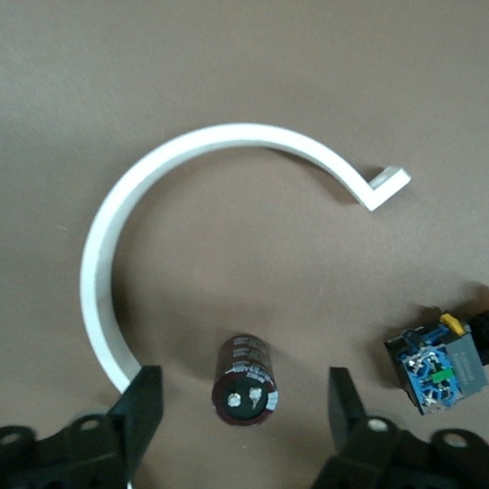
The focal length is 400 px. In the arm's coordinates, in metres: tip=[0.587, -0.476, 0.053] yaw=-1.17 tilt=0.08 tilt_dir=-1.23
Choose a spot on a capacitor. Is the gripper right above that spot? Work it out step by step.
Capacitor: pixel (243, 379)
Going straight down, the gripper lands at: (243, 387)
Error right in the picture ≈ 0.000 m
Error up in the picture ≈ 0.003 m
Picture right, in the arm's axes = (cos(yaw), sin(yaw)) = (cos(-1.17), sin(-1.17)) = (0.390, -0.921)
Picture up, in the arm's axes = (-sin(yaw), cos(yaw)) = (0.921, 0.390)
Move = error right · picture right + error up · picture up = 0.000 · (0.390, -0.921) + 0.003 · (0.921, 0.390) = (0.003, 0.001) m
Target = tip + move = (0.587, -0.476) + (0.003, 0.001) = (0.590, -0.475) m
Length of the move = √(0.003² + 0.001²) = 0.003 m
Lined up (within 0.02 m)? 0.003 < 0.02, so yes
